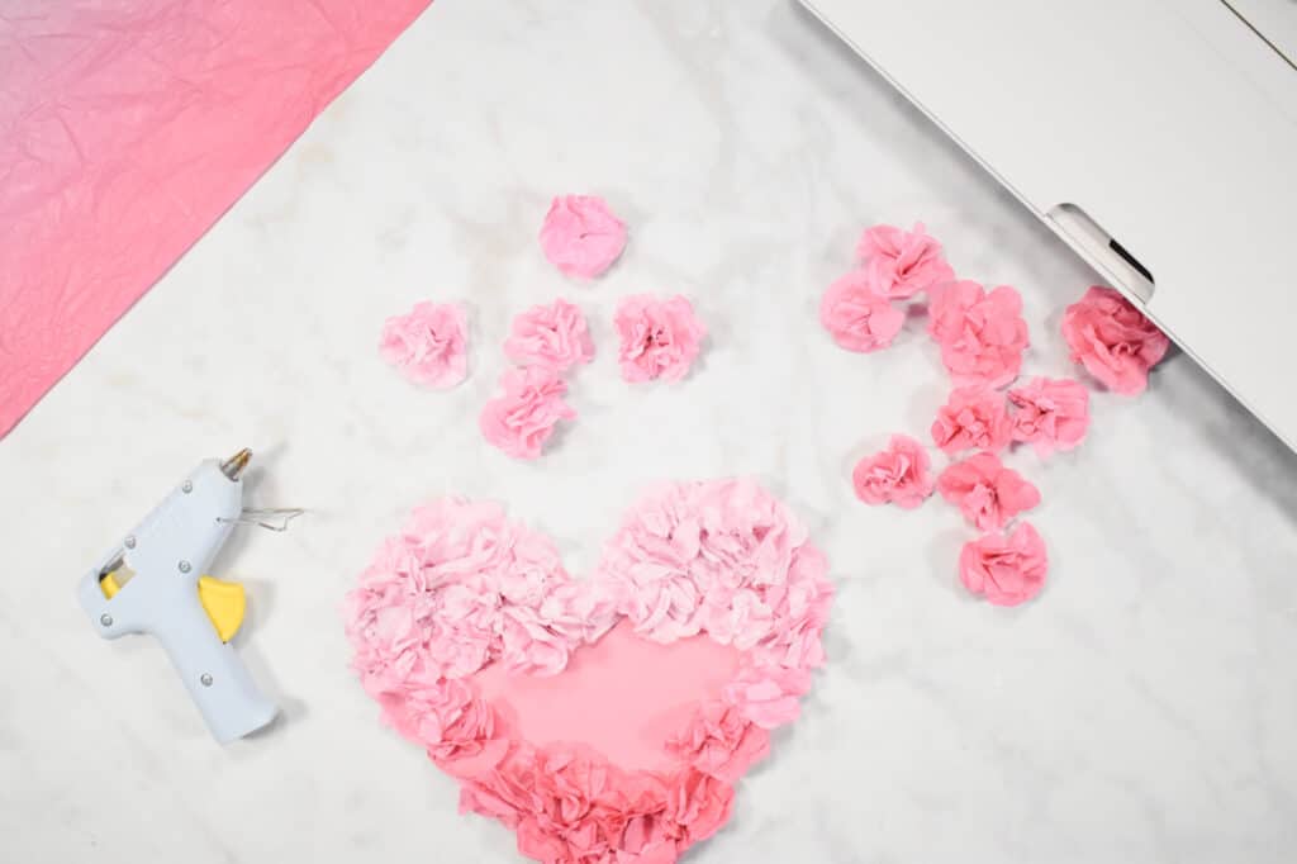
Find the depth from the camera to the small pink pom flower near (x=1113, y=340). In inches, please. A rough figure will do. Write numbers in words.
Thirty-six inches
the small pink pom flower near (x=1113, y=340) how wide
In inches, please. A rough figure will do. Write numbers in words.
Two inches
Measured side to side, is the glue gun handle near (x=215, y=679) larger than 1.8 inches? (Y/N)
N
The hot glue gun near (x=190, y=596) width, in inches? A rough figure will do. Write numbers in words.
Four inches
